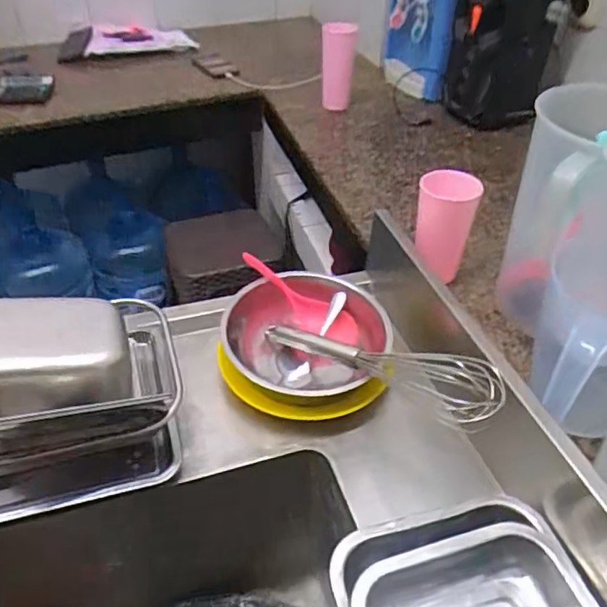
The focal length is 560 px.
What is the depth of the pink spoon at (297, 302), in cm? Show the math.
Opposite edges: (243, 260), (358, 329)
Actual size across the view ~ 17.6 cm
Apparent size = sqrt((358 - 243)**2 + (329 - 260)**2) = 134 px
Depth = focal length * actual size / apparent size = 560 * 17.6 / 134 = 73.6 cm
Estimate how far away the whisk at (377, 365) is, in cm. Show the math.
Opposite edges: (267, 339), (502, 378)
Actual size across the view ~ 26.8 cm
Apparent size = sqrt((502 - 267)**2 + (378 - 339)**2) = 238 px
Depth = focal length * actual size / apparent size = 560 * 26.8 / 238 = 63.1 cm
